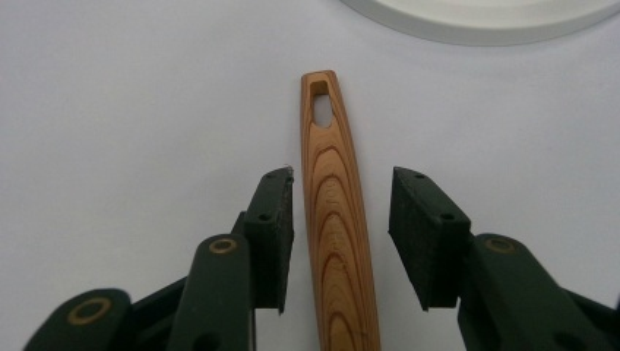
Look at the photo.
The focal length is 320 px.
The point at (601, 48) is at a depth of fourteen centimetres.
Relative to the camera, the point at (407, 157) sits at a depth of fourteen centimetres.
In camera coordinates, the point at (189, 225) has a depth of fourteen centimetres.
